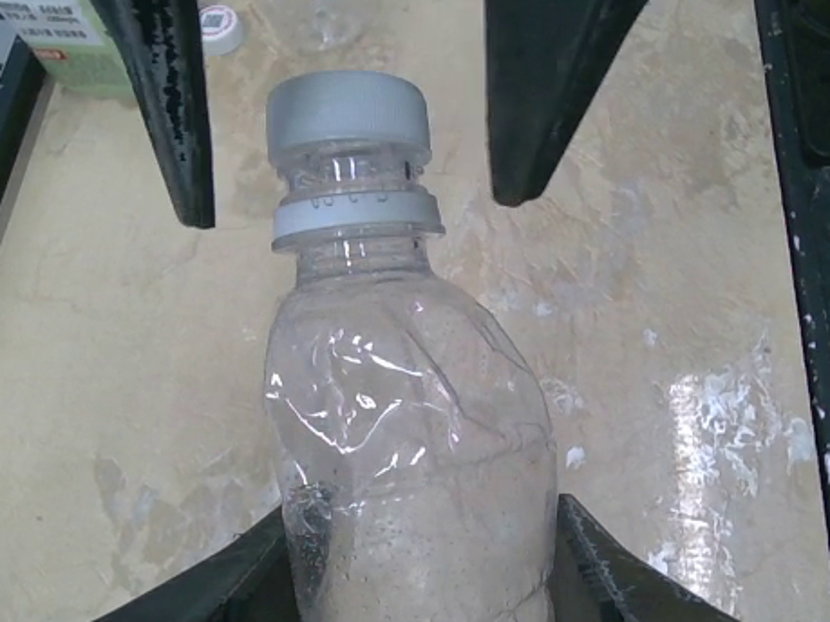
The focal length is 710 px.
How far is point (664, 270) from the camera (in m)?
0.35
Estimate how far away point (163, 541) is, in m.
0.32
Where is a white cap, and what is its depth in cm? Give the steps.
Location: (223, 31)
Opposite edges: (219, 6), (225, 53)
Apparent span = √((225 - 219)² + (53 - 6)²) = 47 px
True span ≈ 3.0 cm
Depth = focal length · true span / apparent span = 710 · 3.0 / 47 = 45.3 cm
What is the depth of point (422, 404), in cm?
11.1
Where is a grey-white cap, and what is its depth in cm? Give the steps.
Location: (315, 107)
Opposite edges: (266, 119), (427, 115)
Apparent span = √((427 - 266)² + (119 - 115)²) = 161 px
True span ≈ 2.8 cm
Depth = focal length · true span / apparent span = 710 · 2.8 / 161 = 12.3 cm
